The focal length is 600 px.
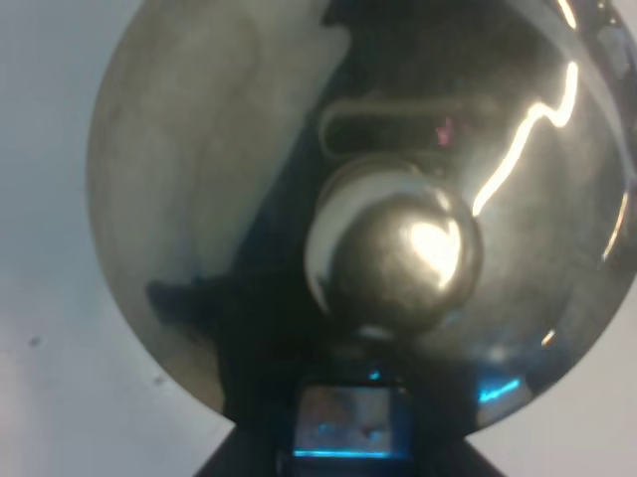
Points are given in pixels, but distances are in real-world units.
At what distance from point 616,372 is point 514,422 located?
0.183ft

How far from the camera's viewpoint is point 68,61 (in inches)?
10.52

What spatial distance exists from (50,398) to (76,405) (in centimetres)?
1.3

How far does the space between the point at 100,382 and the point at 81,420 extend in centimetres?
2.3

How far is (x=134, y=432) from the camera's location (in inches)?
11.17

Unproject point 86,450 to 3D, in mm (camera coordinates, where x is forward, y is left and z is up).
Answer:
(290, 110, -102)

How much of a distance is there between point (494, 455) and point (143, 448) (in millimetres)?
175

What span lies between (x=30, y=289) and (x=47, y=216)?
0.036 m

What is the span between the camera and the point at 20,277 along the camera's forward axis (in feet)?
0.914

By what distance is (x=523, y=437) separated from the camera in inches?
12.33

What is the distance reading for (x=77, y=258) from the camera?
11.08 inches

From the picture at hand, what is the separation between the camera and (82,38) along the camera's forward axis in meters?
0.266

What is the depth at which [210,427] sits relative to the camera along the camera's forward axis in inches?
11.35

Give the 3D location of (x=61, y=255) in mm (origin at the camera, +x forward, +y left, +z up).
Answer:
(282, 118, -9)

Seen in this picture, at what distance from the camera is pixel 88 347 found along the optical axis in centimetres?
27.9

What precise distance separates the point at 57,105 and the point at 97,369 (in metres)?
0.120

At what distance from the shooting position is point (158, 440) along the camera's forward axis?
284mm

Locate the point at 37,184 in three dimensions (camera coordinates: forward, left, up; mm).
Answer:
(274, 125, 23)
